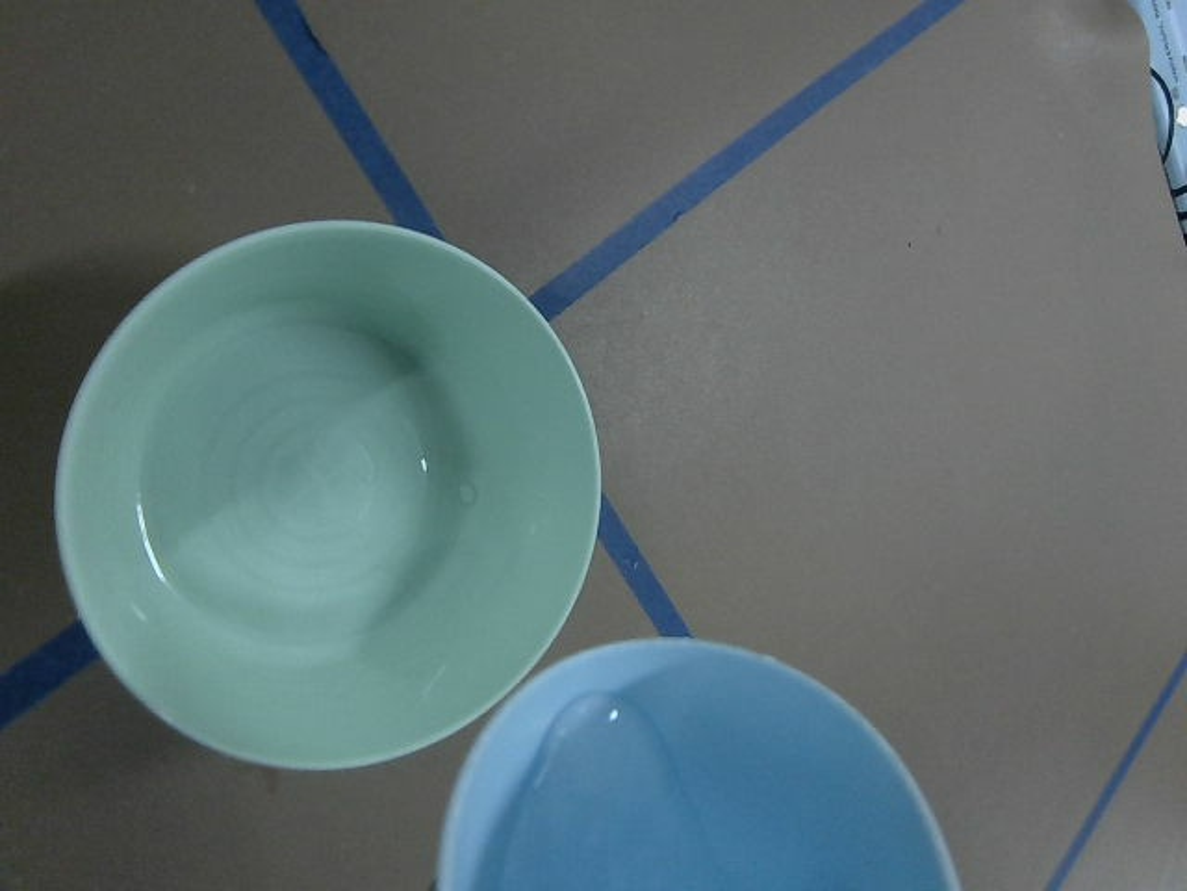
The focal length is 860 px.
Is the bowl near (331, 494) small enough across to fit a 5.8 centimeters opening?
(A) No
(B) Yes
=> A
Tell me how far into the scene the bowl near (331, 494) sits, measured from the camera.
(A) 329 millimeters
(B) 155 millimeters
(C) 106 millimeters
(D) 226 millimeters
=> D
